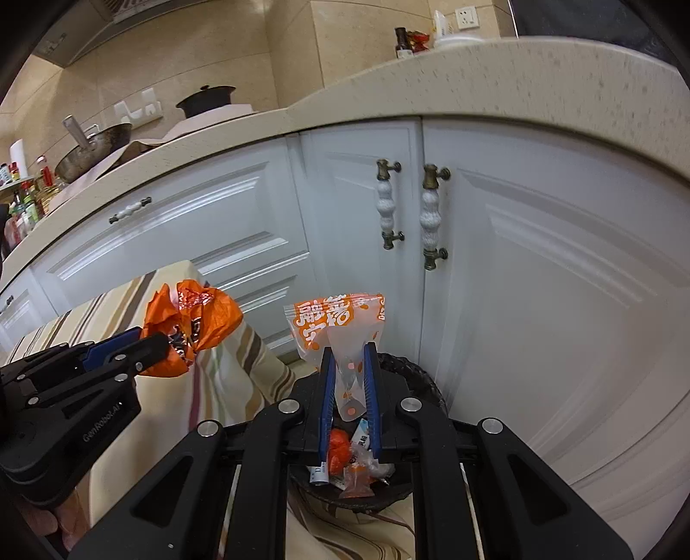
The range from the camera to the orange bag near (190,318) is one hundred sixty-four millimetres.
Along the camera's viewing axis, the surface at (383,424) is seventy-one millimetres out.
The distance from the camera to the surface at (221,225) is five hundred fifty-four millimetres.
Between the surface at (201,85) and the surface at (396,213), the one that lies farther from the camera is the surface at (201,85).
Along the camera's viewing axis, the surface at (453,280) is two hundred ninety-four millimetres out.
In the real scene, the surface at (244,300) and the orange bag near (190,318) are separated by five hundred forty-eight millimetres, point to point.
